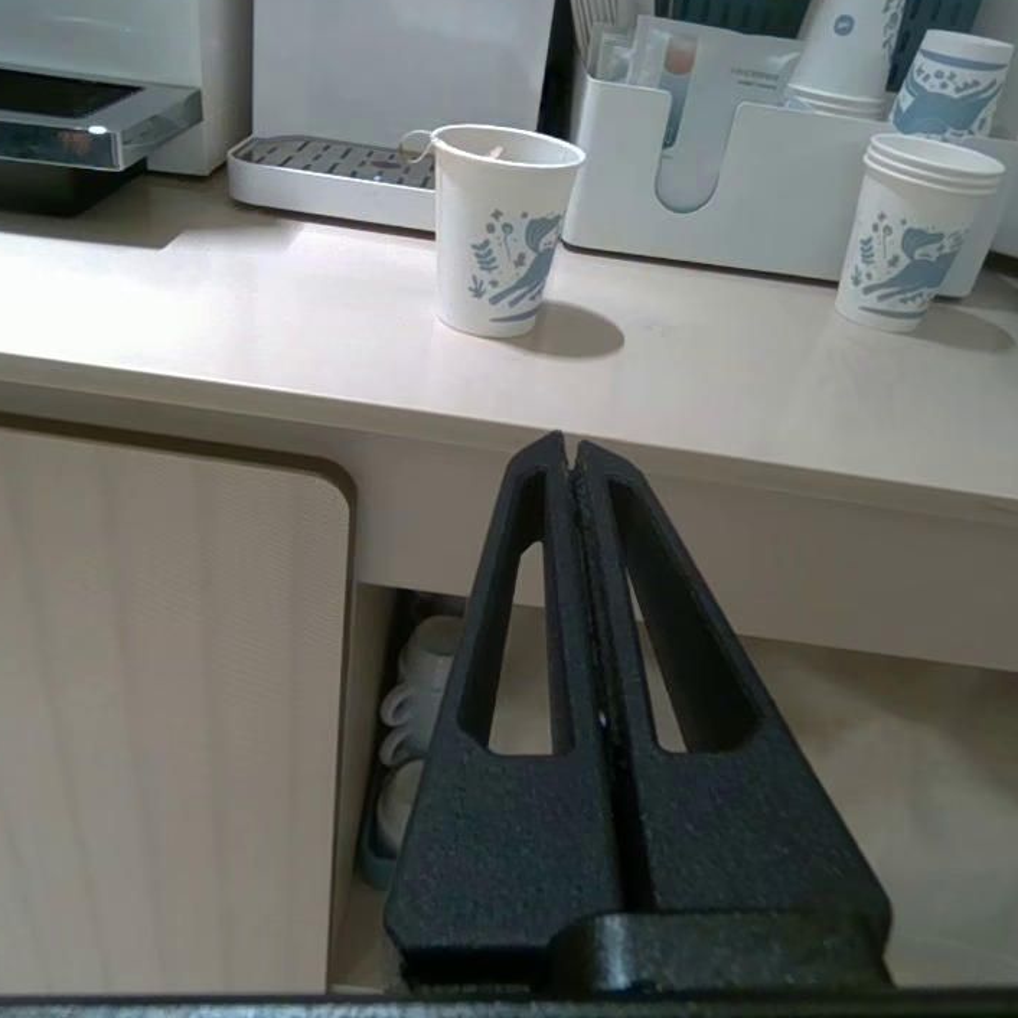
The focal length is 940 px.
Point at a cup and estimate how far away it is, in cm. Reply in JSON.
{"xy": [927, 179], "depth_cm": 51.6}
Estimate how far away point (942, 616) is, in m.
0.46
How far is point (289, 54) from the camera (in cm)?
62.0
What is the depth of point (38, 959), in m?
0.67
